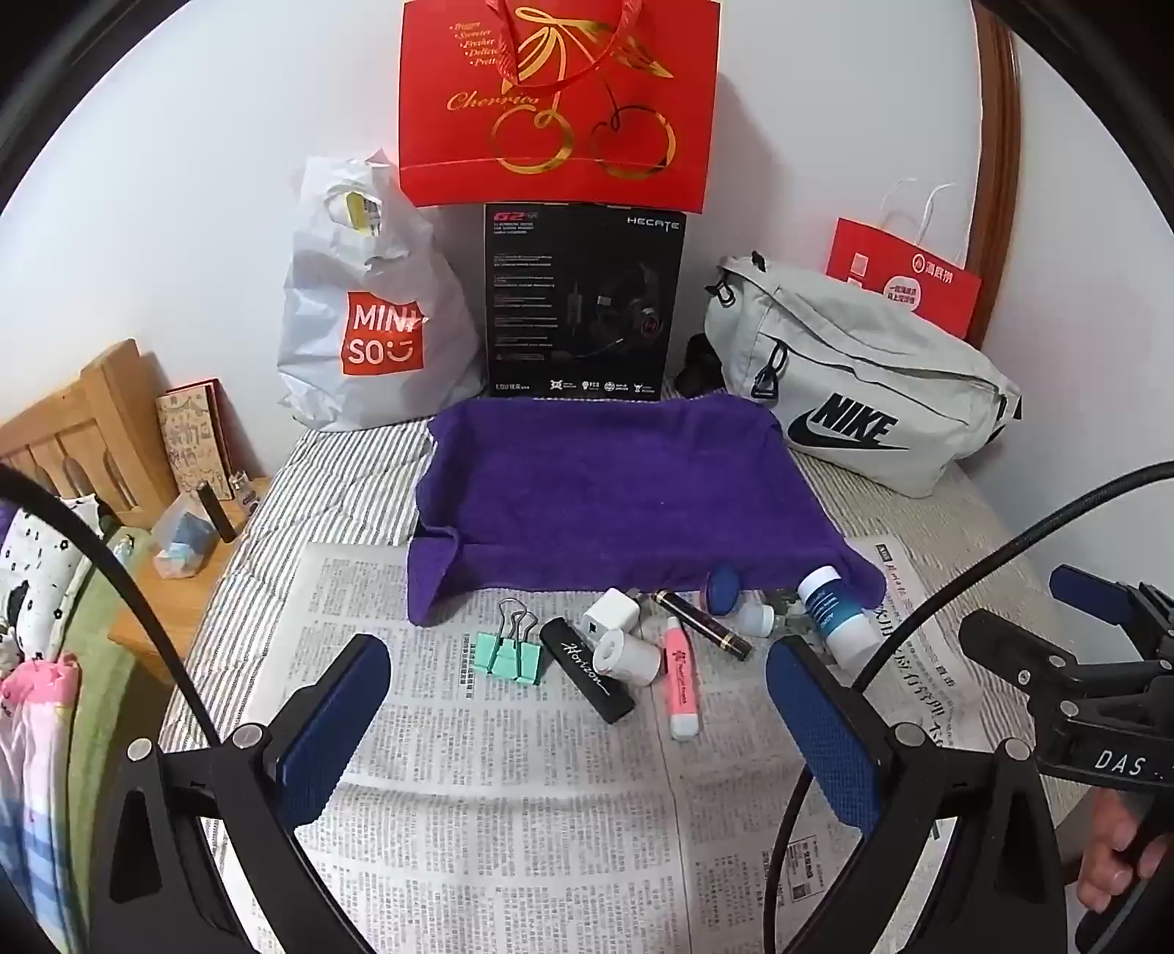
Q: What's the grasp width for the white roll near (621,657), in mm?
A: 27 mm
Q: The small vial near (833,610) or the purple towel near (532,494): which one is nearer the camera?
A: The small vial
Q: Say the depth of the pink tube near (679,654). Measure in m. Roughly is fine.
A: 0.28 m
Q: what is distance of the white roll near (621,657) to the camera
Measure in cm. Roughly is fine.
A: 25 cm
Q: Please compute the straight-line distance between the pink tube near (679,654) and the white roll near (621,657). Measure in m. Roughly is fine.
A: 0.05 m
